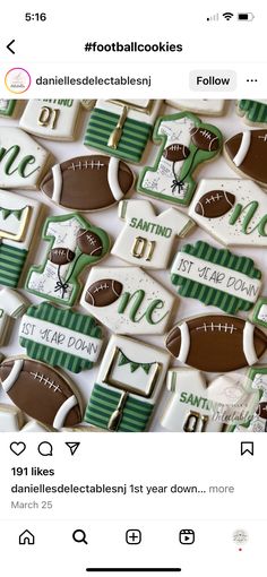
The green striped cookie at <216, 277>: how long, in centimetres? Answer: 8.7 cm or so.
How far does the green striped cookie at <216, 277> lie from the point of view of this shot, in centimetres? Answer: The green striped cookie at <216, 277> sits about 84.2 cm away.
